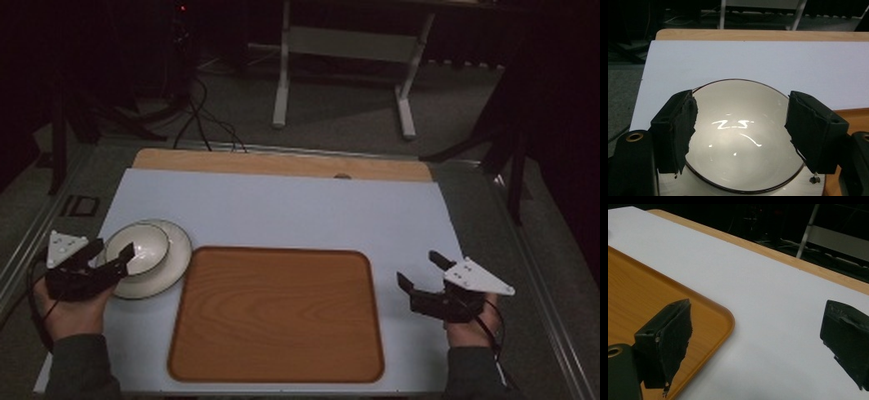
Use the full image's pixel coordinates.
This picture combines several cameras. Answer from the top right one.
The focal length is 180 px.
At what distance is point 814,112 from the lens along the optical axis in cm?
8.2

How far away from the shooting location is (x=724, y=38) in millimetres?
433

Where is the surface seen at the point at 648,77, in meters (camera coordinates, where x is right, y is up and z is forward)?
(-0.146, 0.032, 0.276)

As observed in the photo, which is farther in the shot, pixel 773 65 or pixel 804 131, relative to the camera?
pixel 773 65

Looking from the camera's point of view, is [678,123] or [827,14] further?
[827,14]

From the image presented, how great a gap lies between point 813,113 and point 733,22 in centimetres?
194.6

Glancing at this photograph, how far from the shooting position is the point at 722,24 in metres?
1.63

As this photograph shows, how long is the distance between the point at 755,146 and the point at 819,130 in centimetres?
14.5

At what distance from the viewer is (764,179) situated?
0.18m

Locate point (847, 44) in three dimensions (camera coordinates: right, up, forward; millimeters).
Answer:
(274, 135, 467)

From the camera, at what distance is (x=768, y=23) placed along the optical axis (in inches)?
77.56

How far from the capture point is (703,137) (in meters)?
0.21

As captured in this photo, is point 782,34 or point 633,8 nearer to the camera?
point 782,34

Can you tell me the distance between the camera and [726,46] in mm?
375

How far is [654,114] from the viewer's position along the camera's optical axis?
0.751 ft

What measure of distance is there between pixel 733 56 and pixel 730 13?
187.4 cm
